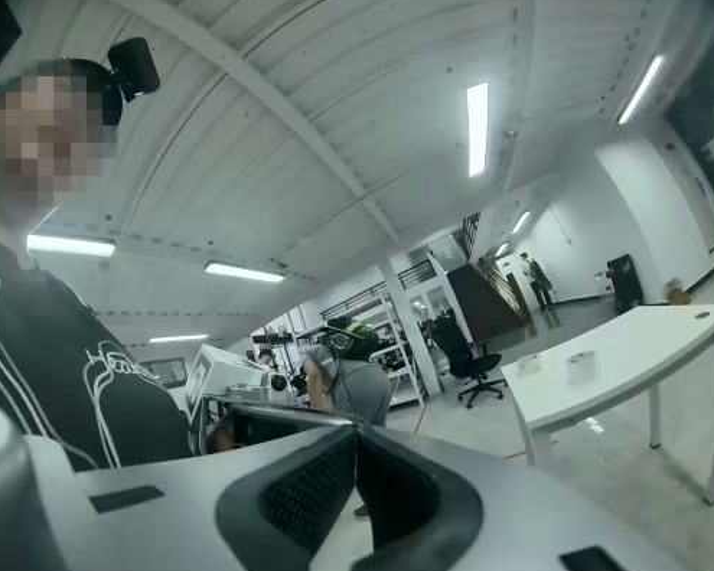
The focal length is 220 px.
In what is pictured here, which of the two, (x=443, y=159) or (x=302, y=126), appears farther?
(x=443, y=159)

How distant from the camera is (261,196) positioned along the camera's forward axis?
5.867 feet

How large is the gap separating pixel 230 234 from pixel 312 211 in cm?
86.5

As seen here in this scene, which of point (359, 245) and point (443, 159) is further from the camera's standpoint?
point (359, 245)

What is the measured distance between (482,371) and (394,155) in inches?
88.40

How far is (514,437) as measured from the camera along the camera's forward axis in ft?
3.536

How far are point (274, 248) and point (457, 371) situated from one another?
8.290ft

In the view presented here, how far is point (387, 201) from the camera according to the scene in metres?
2.510

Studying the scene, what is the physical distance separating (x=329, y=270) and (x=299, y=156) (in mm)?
2197

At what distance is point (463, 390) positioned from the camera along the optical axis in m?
2.404

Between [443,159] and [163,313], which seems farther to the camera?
[163,313]

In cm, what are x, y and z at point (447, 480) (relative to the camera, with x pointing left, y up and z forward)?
(-3.8, -8.0, 6.5)

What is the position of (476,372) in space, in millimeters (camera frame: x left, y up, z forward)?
(-1212, -856, 1900)

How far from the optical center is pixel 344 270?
357.8 centimetres

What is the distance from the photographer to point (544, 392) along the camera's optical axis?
412mm

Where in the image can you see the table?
[638, 339]

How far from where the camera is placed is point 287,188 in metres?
1.825

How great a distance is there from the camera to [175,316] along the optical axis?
2860mm
